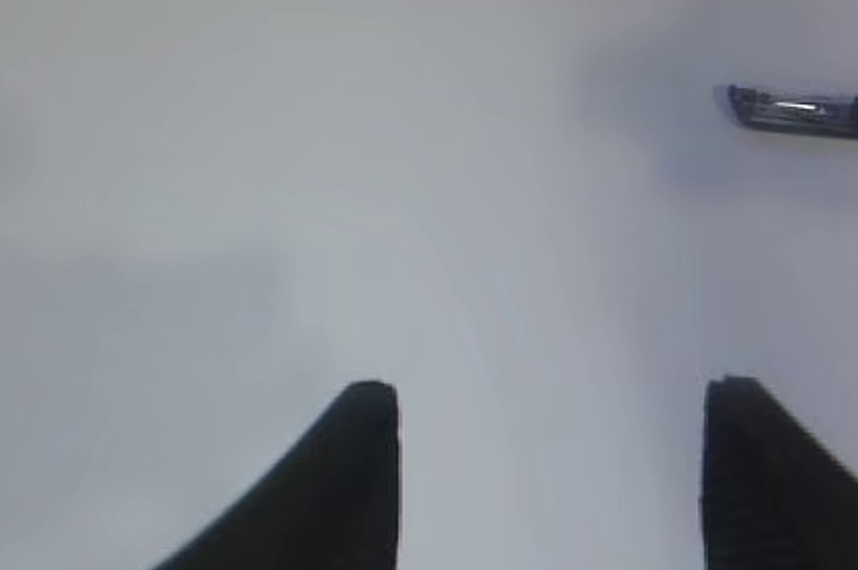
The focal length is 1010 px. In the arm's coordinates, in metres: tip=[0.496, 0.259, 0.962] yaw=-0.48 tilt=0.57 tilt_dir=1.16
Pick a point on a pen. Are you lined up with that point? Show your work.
Pen: at (856, 117)
Spot straight below the gripper: (567, 416)
Gap right in the image ~ 0.088 m
Gap up in the image ~ 0.092 m
Image right, in the arm's axes = (cos(yaw), sin(yaw)) = (cos(-0.48), sin(-0.48)) = (0.887, -0.462)
Image up, in the arm's axes = (-sin(yaw), cos(yaw)) = (0.462, 0.887)
Move = gap right * image right + gap up * image up = 0.088 * (0.887, -0.462) + 0.092 * (0.462, 0.887) = (0.121, 0.041) m
Goal = tip + move = (0.496, 0.259) + (0.121, 0.041) = (0.617, 0.300) m
Length of the move = sqrt(0.121**2 + 0.041**2) = 0.128 m
Lined up (within 0.02 m)? 0.128 >= 0.02, so no
